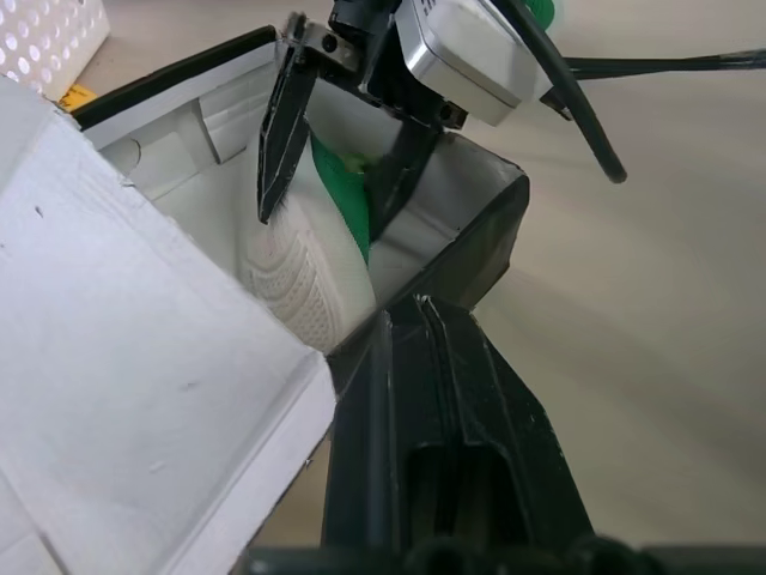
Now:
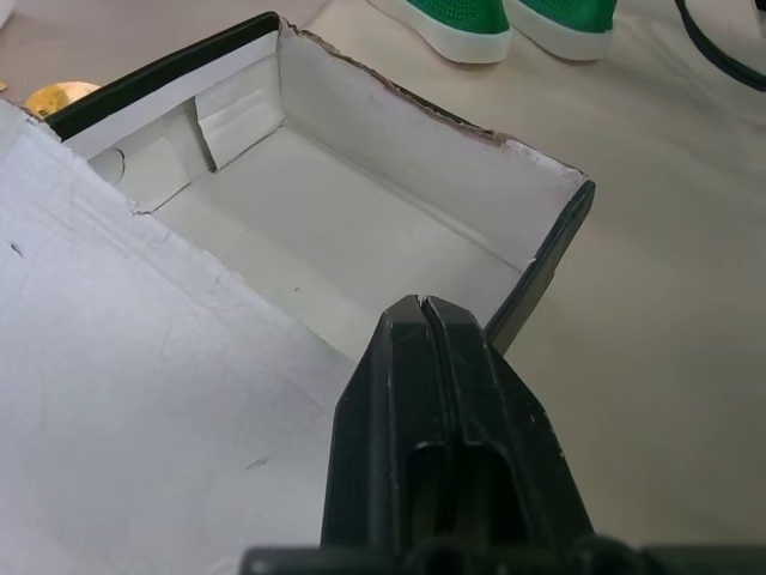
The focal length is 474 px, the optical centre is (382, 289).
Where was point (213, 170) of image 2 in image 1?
[218, 162]
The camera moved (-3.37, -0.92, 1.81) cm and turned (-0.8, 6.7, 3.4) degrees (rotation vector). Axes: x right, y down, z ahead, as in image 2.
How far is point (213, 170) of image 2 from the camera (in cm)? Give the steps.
Match in image 1: (218, 162)
Lens distortion: small
With the camera's turn undone = (218, 162) rotated by (0.8, -6.7, -3.4) degrees = (144, 160)
Disparity in x = 144 − 213 = -69 px
Pixels from centre = 144 − 382 = -238 px
Depth = (focal length × move right − pixels from centre × move ahead) ÷ disparity = (474 × (-3.37) − (-238) × 1.81) ÷ (-69) = (-1597.38 − (-430.78)) ÷ (-69) = -1166.6 ÷ (-69) = 16.9 cm
